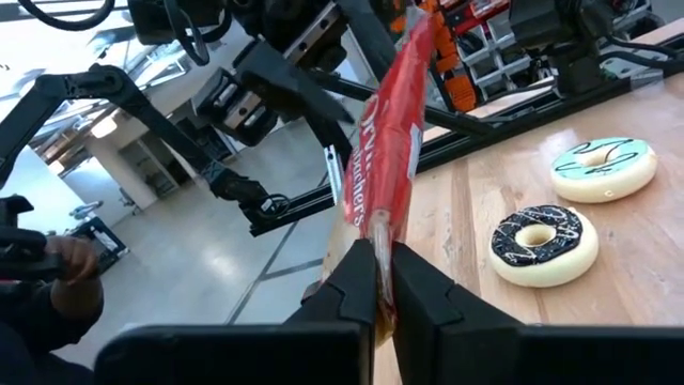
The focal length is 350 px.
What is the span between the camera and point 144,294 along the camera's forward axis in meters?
3.554

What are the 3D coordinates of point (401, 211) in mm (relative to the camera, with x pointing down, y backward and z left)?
(5, -102, -17)

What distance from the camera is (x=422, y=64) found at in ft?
0.386

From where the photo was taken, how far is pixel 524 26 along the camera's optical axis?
17.48 inches

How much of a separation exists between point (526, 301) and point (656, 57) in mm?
381

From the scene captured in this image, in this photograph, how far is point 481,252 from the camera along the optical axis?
345mm

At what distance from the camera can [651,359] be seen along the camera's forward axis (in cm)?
3.5

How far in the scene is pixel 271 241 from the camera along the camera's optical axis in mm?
3005

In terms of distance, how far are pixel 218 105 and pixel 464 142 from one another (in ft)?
1.322

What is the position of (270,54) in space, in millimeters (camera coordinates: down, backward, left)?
(-87, -213, 44)

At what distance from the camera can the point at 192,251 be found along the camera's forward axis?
394.2cm

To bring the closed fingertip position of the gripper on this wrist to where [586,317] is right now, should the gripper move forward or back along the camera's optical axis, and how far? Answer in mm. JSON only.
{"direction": "forward", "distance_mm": 129}

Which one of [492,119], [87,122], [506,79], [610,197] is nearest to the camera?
[610,197]

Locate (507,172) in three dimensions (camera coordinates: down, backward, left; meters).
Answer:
(-0.028, -0.438, -0.209)

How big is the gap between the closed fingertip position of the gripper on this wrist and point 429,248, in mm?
303

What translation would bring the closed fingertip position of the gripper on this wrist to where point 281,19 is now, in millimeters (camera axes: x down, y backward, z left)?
(-135, -121, 51)

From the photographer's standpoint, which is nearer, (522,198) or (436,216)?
(522,198)

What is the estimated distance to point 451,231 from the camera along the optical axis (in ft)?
1.312

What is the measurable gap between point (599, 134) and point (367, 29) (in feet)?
1.168

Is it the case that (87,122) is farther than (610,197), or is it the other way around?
(87,122)

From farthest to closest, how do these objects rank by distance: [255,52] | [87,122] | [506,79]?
[87,122] → [506,79] → [255,52]

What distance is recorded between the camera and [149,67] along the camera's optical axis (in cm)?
455.1

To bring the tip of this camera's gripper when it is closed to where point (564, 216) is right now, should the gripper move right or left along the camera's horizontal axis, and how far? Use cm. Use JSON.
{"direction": "right", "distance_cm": 17.4}

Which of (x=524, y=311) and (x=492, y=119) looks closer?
(x=524, y=311)

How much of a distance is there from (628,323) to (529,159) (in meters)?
0.256

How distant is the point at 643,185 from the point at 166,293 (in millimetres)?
3665

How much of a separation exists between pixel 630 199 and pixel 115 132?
17.644ft
